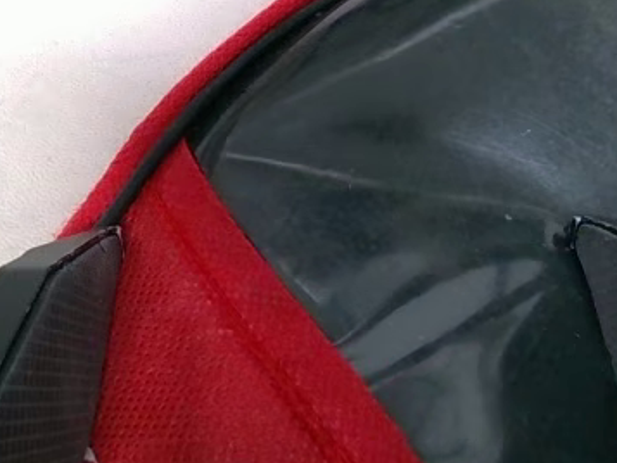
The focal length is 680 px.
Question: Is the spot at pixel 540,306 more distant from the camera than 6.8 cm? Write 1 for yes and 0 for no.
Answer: 1

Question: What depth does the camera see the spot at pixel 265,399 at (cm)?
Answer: 9.0 cm

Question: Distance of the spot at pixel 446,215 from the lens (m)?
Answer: 0.105 m

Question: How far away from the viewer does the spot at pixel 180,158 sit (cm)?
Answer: 10.2 cm

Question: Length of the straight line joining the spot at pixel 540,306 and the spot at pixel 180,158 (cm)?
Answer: 5.8 cm

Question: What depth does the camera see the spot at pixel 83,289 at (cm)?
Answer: 8.1 cm

